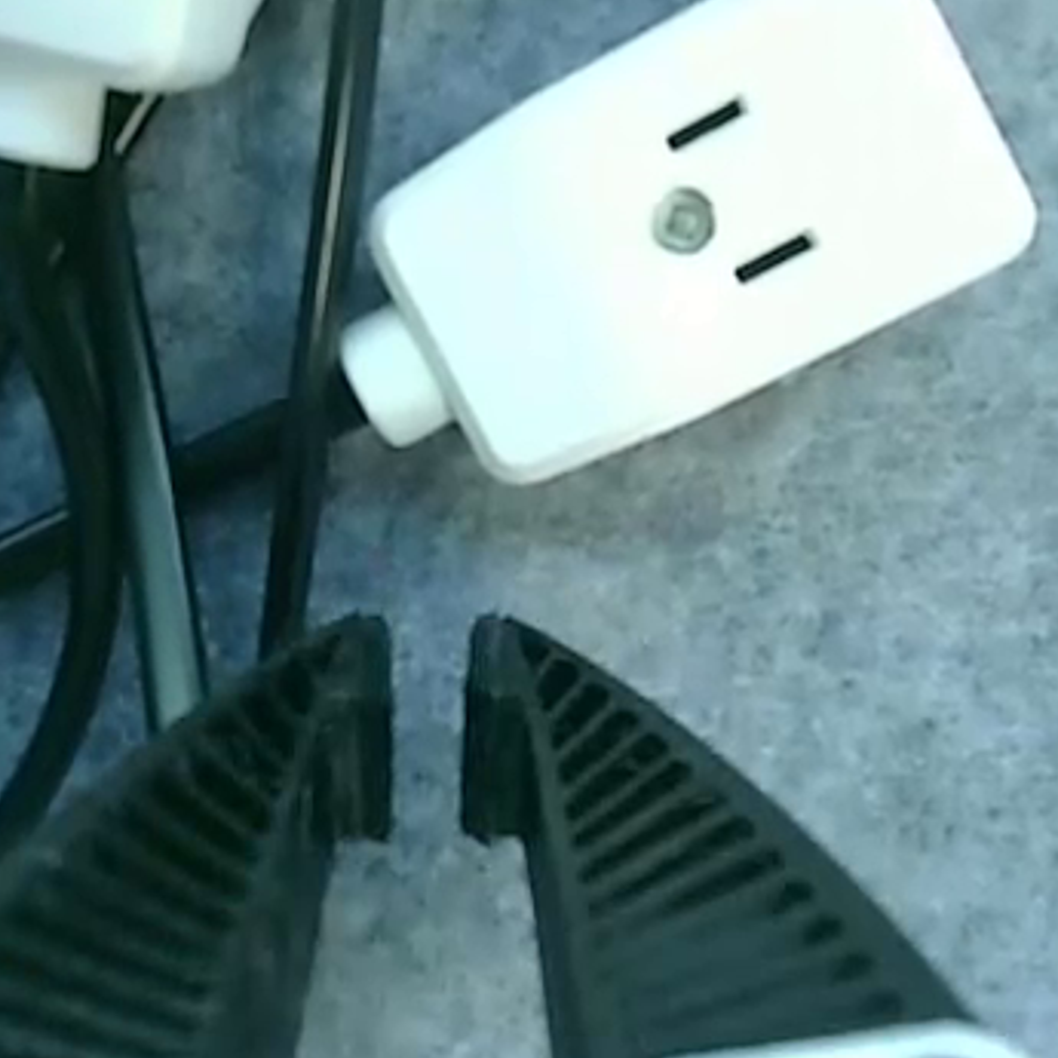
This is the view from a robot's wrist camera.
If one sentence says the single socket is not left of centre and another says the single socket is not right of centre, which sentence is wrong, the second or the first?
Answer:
The second
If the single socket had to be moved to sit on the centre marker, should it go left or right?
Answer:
Left
